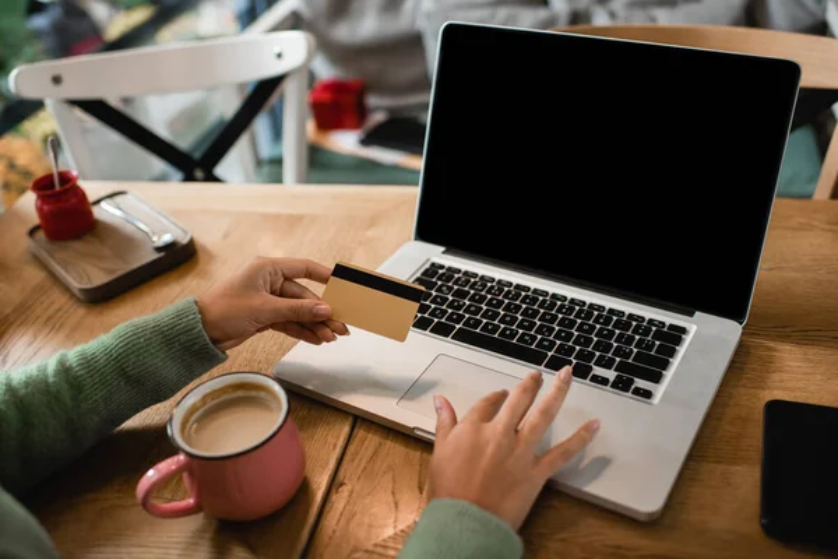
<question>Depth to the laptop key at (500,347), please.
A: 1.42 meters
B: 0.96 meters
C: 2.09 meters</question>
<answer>B: 0.96 meters</answer>
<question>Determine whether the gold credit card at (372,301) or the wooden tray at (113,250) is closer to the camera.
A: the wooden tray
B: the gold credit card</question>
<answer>B: the gold credit card</answer>
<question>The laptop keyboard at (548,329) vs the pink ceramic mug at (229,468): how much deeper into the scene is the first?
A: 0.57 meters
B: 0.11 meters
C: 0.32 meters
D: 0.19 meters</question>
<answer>D: 0.19 meters</answer>
